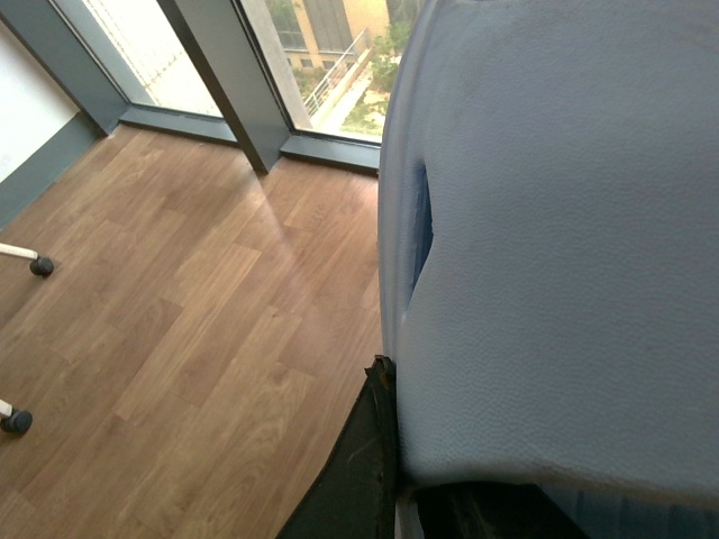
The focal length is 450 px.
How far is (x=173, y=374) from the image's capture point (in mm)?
1004

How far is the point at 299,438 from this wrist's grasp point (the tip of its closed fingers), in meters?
0.806

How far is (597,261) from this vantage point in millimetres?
60

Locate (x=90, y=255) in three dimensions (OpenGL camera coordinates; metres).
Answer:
(-0.808, 0.062, -1.338)

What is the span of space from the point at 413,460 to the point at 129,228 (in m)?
1.497

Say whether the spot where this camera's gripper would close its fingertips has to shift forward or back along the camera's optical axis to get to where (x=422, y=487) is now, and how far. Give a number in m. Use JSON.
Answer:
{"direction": "back", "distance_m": 0.034}

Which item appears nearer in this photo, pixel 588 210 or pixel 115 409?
pixel 588 210

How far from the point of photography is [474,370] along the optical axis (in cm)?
6.5

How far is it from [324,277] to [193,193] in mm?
606

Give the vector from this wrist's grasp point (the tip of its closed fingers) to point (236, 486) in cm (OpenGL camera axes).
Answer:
(-23.5, -36.7, -71.9)

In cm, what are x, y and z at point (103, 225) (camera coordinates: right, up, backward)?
(-81.3, 16.2, -141.8)

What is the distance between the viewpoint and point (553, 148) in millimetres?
65

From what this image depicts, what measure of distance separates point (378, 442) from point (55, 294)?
1.481 m

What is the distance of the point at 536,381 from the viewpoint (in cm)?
6.1

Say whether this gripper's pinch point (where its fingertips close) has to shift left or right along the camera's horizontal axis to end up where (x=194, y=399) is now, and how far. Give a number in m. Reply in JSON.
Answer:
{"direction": "left", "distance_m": 0.360}

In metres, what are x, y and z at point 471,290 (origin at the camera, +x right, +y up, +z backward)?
(0.017, -0.002, -0.067)

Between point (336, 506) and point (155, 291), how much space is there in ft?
4.076

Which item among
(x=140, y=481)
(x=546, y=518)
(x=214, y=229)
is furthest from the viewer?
(x=214, y=229)

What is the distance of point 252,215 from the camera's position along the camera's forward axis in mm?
1275

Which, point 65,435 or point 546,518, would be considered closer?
point 546,518

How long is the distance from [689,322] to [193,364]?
105.6 cm

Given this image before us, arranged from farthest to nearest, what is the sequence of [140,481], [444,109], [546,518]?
1. [140,481]
2. [444,109]
3. [546,518]

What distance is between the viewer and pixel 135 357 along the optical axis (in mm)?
1061

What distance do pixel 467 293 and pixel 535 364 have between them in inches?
0.54

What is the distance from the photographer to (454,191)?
2.88 inches

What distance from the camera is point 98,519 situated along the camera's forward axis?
2.797 feet

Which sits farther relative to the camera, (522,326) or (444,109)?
(444,109)
